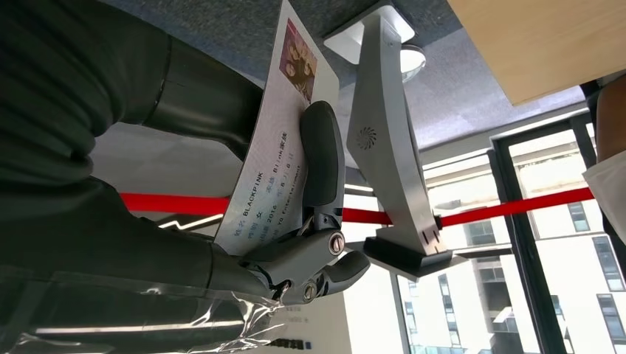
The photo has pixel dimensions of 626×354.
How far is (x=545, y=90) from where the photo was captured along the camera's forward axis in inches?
17.97

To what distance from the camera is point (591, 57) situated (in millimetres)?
384

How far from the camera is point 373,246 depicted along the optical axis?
110.9cm
